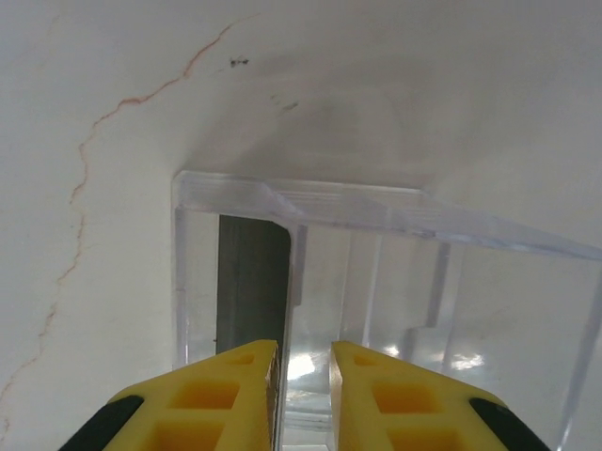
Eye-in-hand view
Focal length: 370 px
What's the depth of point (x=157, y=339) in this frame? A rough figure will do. Roughly 157 mm from the viewpoint.
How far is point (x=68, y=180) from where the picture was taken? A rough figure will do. It's 142 mm away.
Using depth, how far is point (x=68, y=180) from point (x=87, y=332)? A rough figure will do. roughly 65 mm
